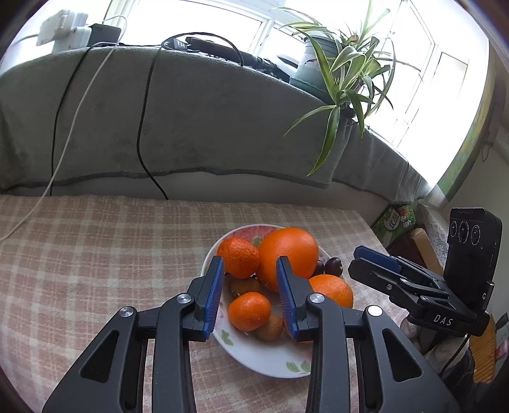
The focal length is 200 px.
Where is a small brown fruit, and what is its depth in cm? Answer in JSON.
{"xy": [239, 287], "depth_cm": 17.6}
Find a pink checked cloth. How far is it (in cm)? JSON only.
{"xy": [87, 257], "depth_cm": 15.0}
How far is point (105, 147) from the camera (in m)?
0.199
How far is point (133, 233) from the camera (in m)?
0.200
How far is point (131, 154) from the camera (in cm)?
22.3
